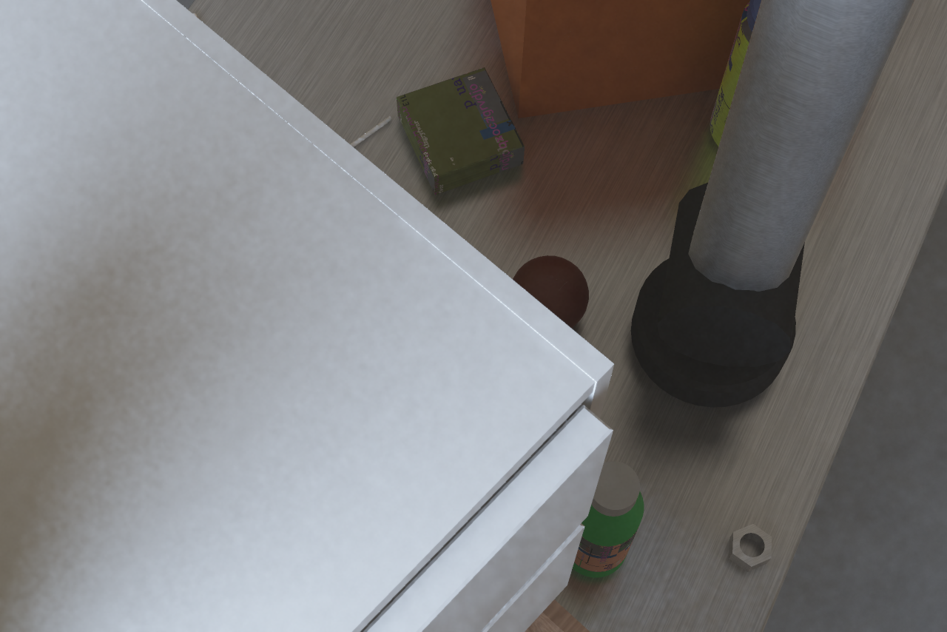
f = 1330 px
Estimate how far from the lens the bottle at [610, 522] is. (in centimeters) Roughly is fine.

Measured from the camera, the bottle at [610, 522] is 80 centimeters away.

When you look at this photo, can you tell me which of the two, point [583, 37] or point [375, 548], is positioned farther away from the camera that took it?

Ranking point [583, 37] and point [375, 548] by depth, the farther comes out as point [583, 37].

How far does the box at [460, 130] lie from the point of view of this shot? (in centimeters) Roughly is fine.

From the lens, the box at [460, 130] is about 101 centimeters away.

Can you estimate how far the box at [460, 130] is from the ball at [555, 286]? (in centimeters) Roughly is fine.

The real-world distance between the ball at [555, 286] and the box at [460, 130] is approximately 16 centimeters.

